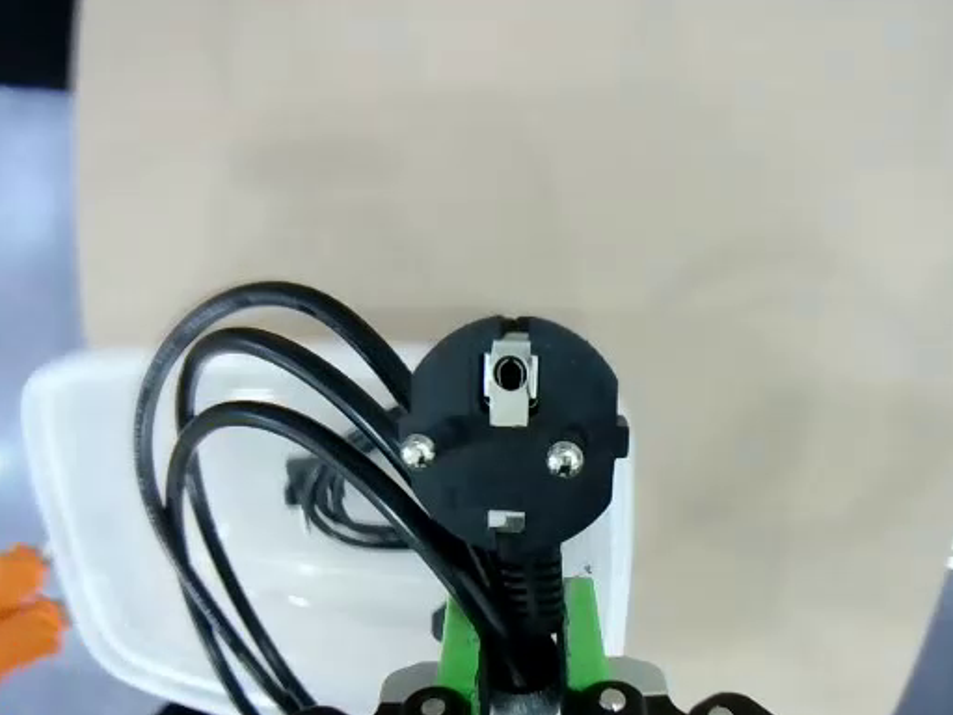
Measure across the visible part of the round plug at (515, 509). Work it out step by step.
Real span ≈ 3.0 cm
Opposite edges: (408, 478), (584, 529)
Apparent span = √((584 - 408)² + (529 - 478)²) = 183 px
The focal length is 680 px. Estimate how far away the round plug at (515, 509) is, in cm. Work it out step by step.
Distance from the camera = focal length · real span / apparent span = 680 · 3.0 / 183 = 11.1 cm
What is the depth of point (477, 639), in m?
0.126
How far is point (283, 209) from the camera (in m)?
0.361
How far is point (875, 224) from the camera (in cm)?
31.0
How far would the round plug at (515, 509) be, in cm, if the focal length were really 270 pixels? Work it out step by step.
Distance from the camera = focal length · real span / apparent span = 270 · 3.0 / 183 = 4.4 cm
